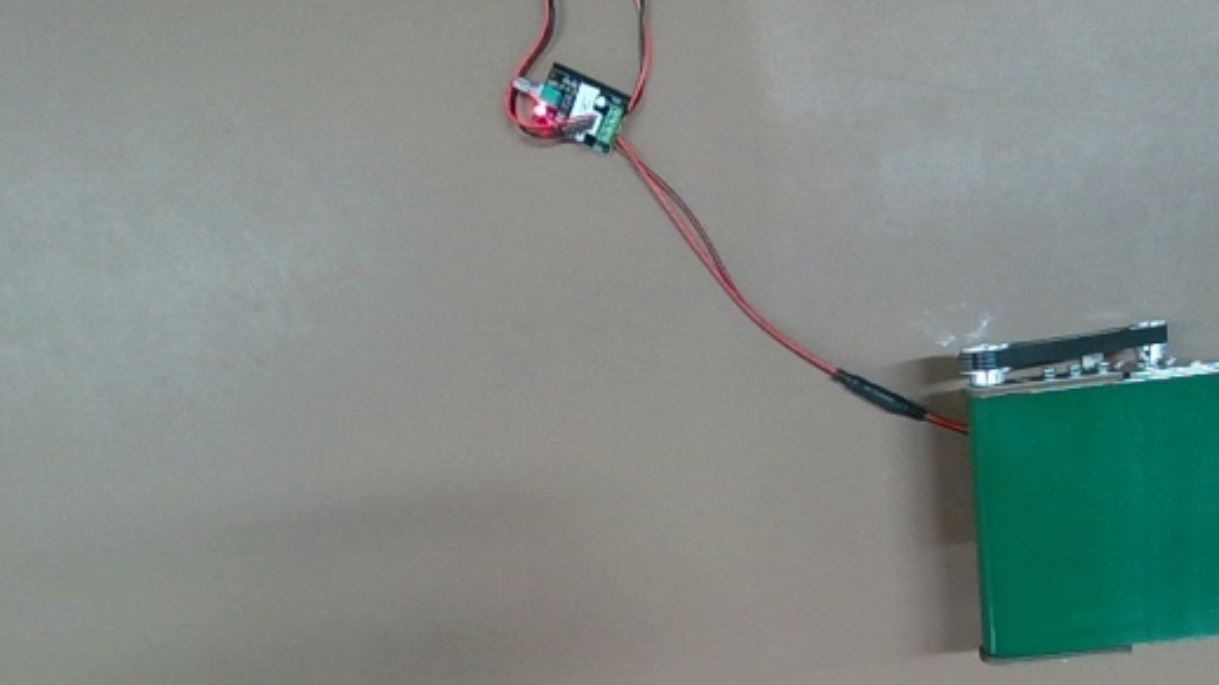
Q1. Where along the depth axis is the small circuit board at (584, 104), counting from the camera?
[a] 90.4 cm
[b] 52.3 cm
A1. [b] 52.3 cm

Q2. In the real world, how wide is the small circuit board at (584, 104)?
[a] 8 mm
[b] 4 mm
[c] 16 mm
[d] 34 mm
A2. [d] 34 mm

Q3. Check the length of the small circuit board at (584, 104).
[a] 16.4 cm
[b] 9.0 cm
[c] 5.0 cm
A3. [c] 5.0 cm

